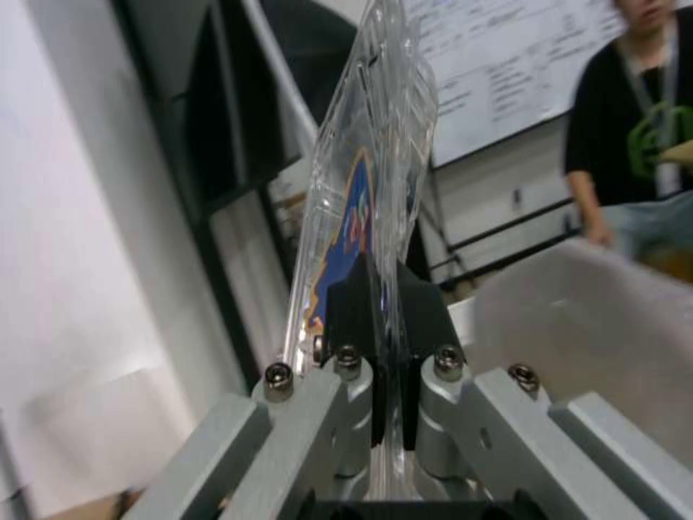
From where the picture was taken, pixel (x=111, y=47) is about 2.5 ft away.
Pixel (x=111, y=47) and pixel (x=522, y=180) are 7.9 ft apart.
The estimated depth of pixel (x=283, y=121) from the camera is 4.1 ft.
